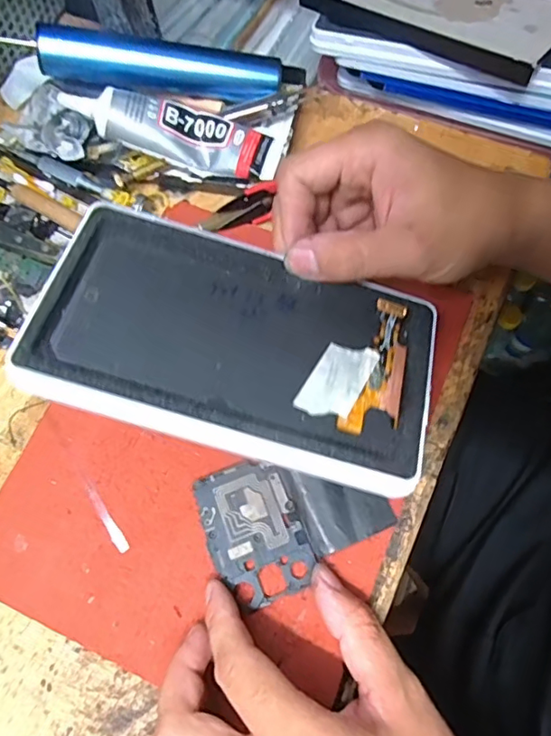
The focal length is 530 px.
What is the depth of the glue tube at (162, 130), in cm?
33.9
